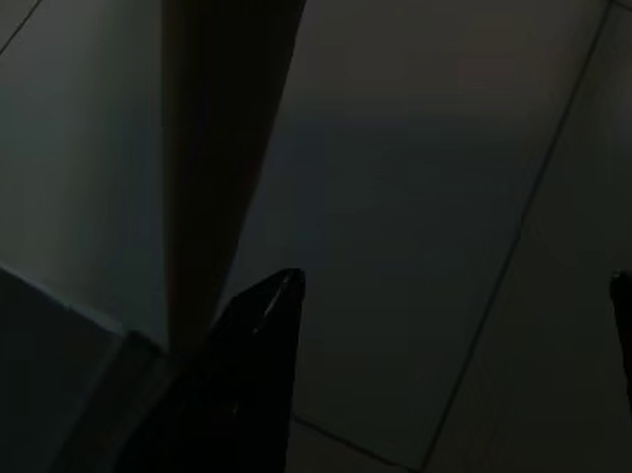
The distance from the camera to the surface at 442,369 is 666 mm.
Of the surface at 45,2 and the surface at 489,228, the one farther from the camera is the surface at 45,2.
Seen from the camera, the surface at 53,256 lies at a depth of 728 mm.
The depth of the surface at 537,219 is 711 mm.
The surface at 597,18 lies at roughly 777 mm from the camera.
